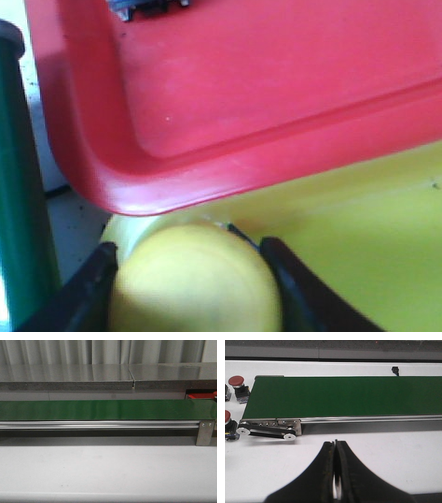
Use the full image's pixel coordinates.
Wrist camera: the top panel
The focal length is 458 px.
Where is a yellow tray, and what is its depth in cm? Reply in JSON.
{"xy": [394, 246], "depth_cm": 16.3}
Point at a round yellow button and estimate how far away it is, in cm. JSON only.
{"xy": [195, 312], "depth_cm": 8.7}
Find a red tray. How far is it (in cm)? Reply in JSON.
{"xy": [283, 59], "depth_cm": 18.3}
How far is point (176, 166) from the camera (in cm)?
15.7
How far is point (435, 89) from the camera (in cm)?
14.9
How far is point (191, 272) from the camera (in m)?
0.09
